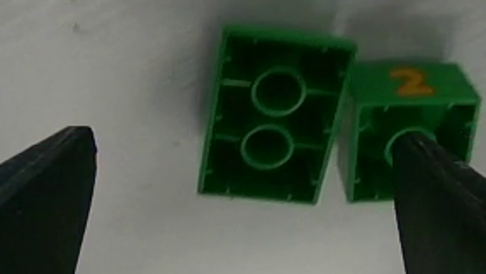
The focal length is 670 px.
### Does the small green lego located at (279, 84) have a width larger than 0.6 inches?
yes

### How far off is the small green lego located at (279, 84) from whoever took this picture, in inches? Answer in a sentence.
The small green lego located at (279, 84) appears at a camera distance of 6.3 inches.

